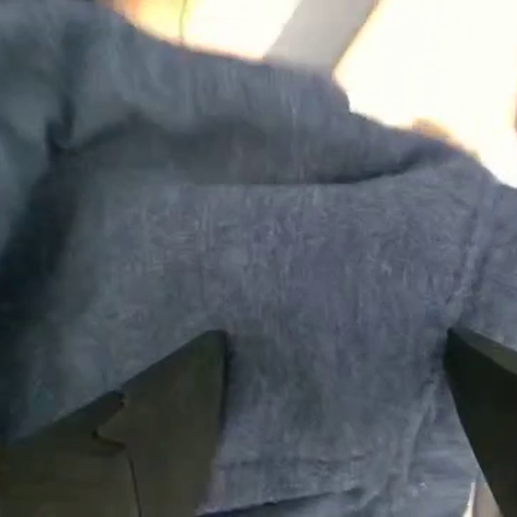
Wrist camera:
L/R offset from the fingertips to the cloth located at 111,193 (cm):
left by 5.4
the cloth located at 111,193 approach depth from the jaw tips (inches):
0.7
